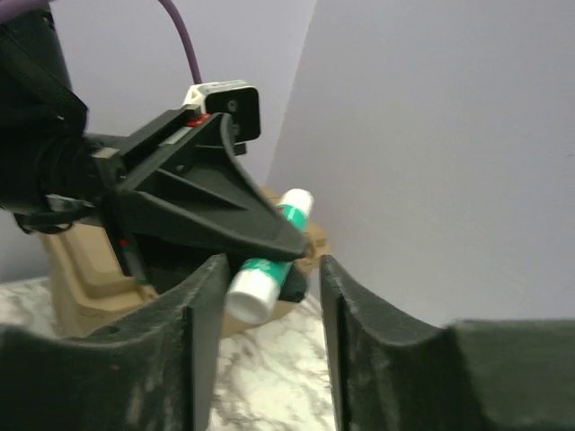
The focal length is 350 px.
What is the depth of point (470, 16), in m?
0.554
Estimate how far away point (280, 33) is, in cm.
75.6
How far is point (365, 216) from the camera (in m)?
0.740
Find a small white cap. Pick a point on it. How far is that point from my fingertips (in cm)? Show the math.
Where the fingertips would meet: pixel (276, 264), depth ≈ 14.9 cm
Small white cap: pixel (254, 292), depth ≈ 13.7 cm
Ahead = object depth - fingertip depth = 13.7 - 14.9 = -1.2 cm
Right of the fingertips ≈ -0.8 cm
Down from the fingertips ≈ 0.9 cm
Total distance = sqrt(ahead^2 + right^2 + down^2) = sqrt((-1.2)^2 + (-0.8)^2 + 0.9^2) = 1.7 cm
